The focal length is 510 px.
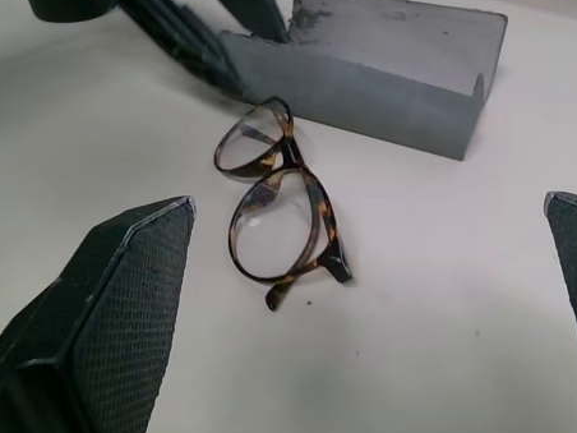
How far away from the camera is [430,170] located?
0.256 meters

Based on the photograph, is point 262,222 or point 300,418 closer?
point 300,418

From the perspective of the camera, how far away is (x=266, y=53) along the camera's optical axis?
274mm

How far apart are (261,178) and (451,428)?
0.148 metres

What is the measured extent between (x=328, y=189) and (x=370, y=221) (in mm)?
30

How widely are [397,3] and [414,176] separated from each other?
0.135 metres

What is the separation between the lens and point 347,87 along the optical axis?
0.877ft

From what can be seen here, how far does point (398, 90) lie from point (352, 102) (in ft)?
0.088

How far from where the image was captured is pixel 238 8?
322 millimetres

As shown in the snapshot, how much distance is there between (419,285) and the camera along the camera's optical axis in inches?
7.81

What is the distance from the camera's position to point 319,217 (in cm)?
23.1

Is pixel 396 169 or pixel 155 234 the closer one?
pixel 155 234

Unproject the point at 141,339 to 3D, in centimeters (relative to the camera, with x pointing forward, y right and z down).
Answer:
(7.7, -2.2, 1.8)

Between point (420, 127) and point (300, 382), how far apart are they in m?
0.153

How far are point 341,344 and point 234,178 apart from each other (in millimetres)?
110

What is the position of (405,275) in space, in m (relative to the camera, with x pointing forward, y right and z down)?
(0.203, 0.048, 0.024)

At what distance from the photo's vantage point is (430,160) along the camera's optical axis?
0.861 ft

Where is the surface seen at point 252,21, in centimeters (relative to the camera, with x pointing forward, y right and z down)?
(32.5, -2.4, -12.9)

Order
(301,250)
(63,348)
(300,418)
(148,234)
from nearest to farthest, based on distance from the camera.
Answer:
(63,348)
(148,234)
(300,418)
(301,250)

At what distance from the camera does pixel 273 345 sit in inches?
7.13

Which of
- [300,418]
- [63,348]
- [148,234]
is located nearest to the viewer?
[63,348]

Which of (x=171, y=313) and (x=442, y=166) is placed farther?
(x=442, y=166)

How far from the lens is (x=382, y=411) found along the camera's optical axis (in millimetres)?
158
